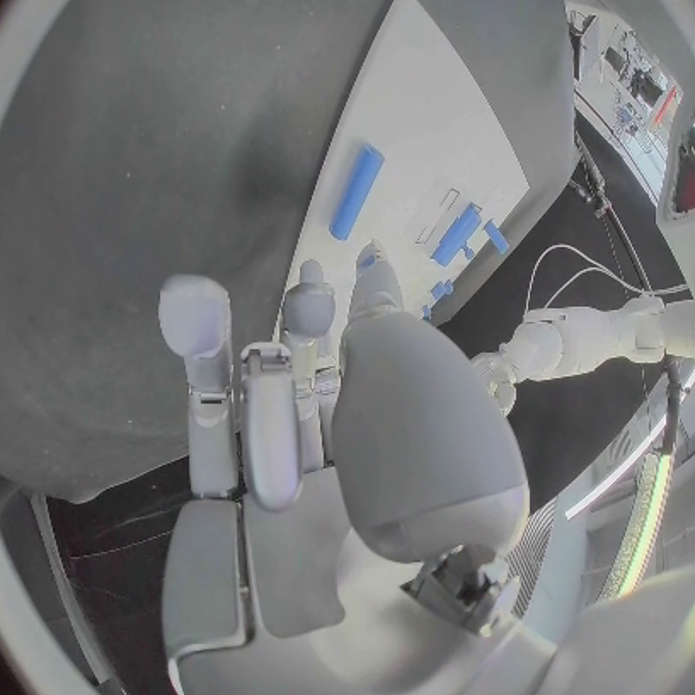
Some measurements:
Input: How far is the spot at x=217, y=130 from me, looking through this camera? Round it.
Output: 7 centimeters or so.
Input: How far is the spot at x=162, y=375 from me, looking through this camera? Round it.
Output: 17 centimeters or so.
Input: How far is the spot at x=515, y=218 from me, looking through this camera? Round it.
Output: 37 centimeters or so.
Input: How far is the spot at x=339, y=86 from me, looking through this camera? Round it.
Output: 8 centimeters or so.
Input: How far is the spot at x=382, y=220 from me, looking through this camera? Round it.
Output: 17 centimeters or so.
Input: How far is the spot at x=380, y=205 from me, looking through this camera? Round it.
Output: 16 centimeters or so.
